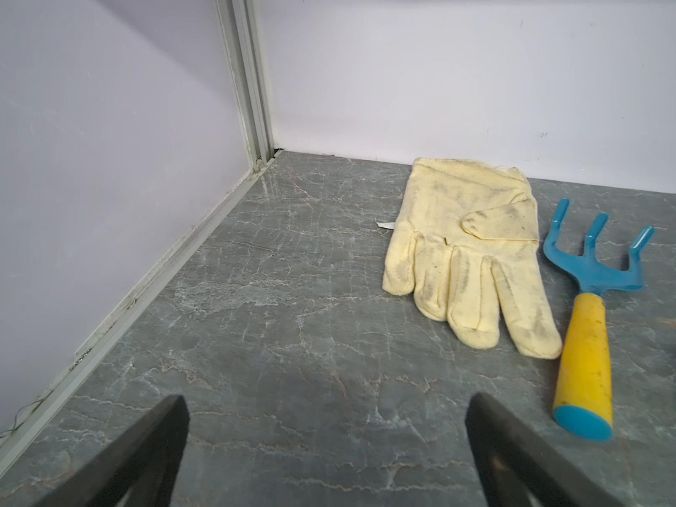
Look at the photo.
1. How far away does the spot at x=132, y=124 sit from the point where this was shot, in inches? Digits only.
10.9
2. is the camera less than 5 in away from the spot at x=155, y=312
No
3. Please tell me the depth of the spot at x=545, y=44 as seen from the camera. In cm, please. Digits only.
33.0
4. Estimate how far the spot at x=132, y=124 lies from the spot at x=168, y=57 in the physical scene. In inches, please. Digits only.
3.6
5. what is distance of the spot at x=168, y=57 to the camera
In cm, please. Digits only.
30.6
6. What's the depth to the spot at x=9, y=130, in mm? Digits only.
189
